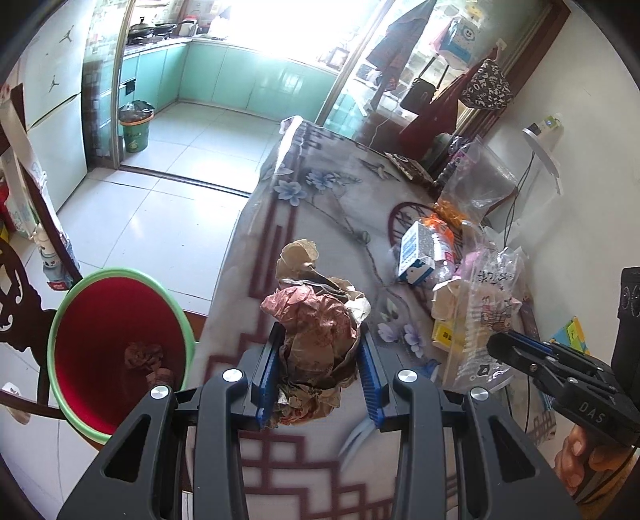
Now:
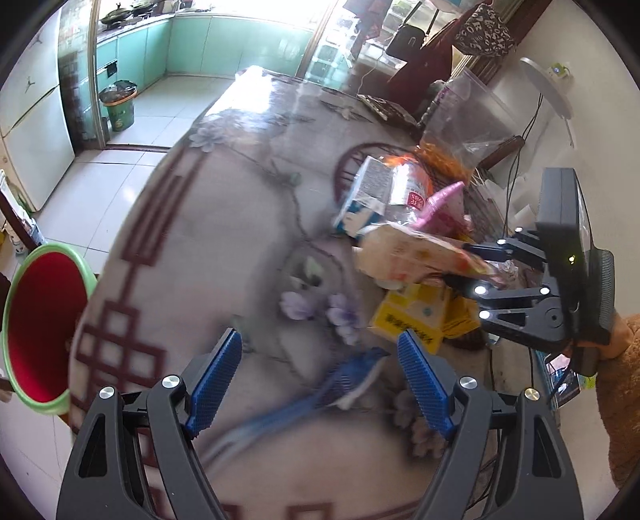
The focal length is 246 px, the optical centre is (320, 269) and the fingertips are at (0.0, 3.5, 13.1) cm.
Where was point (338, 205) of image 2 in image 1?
[396, 258]
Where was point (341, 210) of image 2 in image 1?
[401, 263]
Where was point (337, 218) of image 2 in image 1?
[399, 269]
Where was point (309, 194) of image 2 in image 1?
[377, 250]
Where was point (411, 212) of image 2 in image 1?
[447, 265]
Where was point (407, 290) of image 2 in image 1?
[449, 319]
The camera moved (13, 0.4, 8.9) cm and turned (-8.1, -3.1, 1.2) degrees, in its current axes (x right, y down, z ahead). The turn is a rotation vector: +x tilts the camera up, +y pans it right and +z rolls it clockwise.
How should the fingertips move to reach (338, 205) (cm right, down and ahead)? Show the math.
Match in image 1: (396, 258)
Lens distortion: small
Without the rotation = (396, 258) rotated by (8.1, 3.1, -1.2) degrees = (412, 220)
Shift in x = 412 - 338 = 74 px
Pixels from centre = 412 - 320 = 92 px
Depth = (focal length * move right - pixels from centre * move ahead) / shift = (246 * 13 - 92 * 8.9) / 74 = (3198 - 818.8) / 74 = 2379.2 / 74 = 32.2 cm
Right of the camera: about 2.4 cm
Down from the camera: about -8.6 cm
From the fingertips = (right, down, depth) - fingertips = (2.4, -8.6, 32.2) - (0.0, 3.5, 13.1) = (2.4, -12.1, 19.1) cm
Between the fingers? no
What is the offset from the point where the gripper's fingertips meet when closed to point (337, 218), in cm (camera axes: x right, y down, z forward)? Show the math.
Match in image 1: (399, 269)
Lens distortion: small
Without the rotation = (399, 269) rotated by (8.1, 3.1, -1.2) degrees = (415, 232)
Shift in x = 415 - 337 = 78 px
Pixels from centre = 415 - 320 = 95 px
Depth = (focal length * move right - pixels from centre * move ahead) / shift = (246 * 13 - 95 * 8.9) / 78 = (3198 - 845.5) / 78 = 2352.5 / 78 = 30.2 cm
Right of the camera: about 2.1 cm
Down from the camera: about -6.4 cm
From the fingertips = (right, down, depth) - fingertips = (2.1, -6.4, 30.2) - (0.0, 3.5, 13.1) = (2.1, -9.9, 17.1) cm
Between the fingers? no
